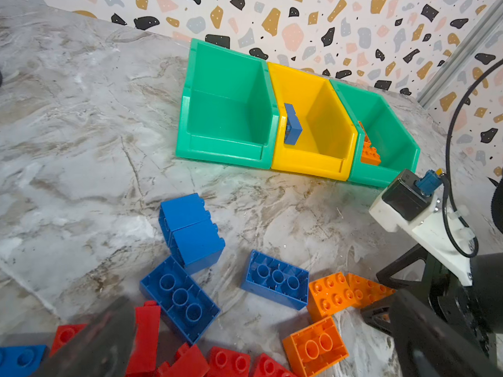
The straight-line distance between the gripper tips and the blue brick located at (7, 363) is 6.9 in.
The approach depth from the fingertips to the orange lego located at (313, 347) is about 2.7 in.
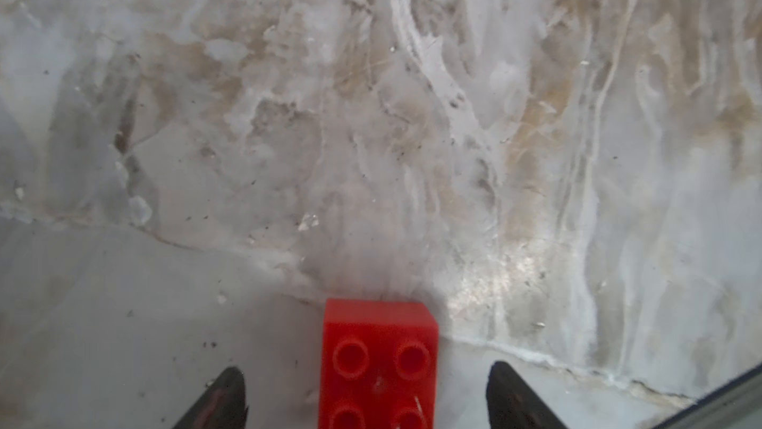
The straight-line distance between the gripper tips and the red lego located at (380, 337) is 0.5 in.
